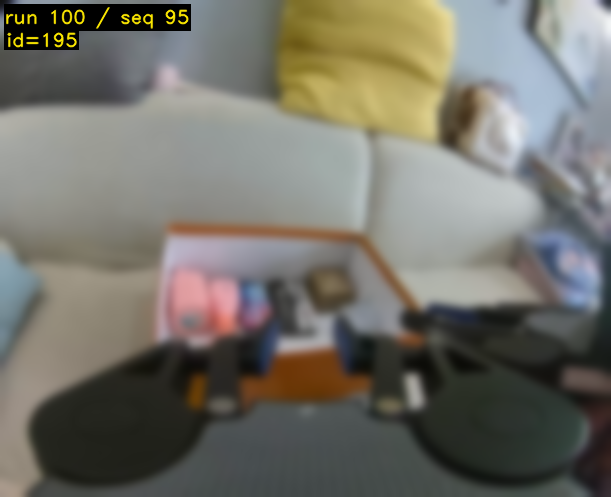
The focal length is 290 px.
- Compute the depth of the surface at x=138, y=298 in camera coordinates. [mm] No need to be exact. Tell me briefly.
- 378 millimeters, roughly.
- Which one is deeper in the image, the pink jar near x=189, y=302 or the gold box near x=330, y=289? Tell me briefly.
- The gold box is the farther one.
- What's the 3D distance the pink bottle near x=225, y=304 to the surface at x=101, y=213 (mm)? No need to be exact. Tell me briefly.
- Straight line: 287 millimeters.
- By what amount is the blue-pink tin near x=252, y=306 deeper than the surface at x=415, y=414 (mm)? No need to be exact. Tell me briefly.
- Estimated 345 millimeters.
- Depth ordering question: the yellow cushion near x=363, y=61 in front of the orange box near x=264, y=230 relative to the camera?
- No.
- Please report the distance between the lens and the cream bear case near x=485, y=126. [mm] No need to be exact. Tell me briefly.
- It's about 610 millimeters away.
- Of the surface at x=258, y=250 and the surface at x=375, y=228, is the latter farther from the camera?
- Yes.
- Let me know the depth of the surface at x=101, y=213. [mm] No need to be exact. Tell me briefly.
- 401 millimeters.
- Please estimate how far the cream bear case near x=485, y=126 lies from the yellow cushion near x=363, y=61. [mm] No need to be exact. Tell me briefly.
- About 403 millimeters.
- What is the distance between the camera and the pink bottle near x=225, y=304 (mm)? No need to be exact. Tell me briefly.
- About 363 millimeters from the camera.
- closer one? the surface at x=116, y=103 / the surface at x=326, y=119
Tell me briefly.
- The nearer one is the surface at x=116, y=103.
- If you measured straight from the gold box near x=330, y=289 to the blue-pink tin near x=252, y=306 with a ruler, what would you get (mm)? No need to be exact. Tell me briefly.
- 120 millimeters or so.
